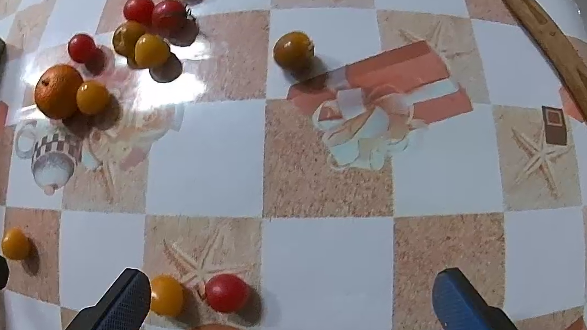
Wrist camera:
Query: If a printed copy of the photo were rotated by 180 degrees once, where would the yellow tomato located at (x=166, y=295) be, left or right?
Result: right
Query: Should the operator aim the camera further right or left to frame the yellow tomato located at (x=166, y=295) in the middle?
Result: left
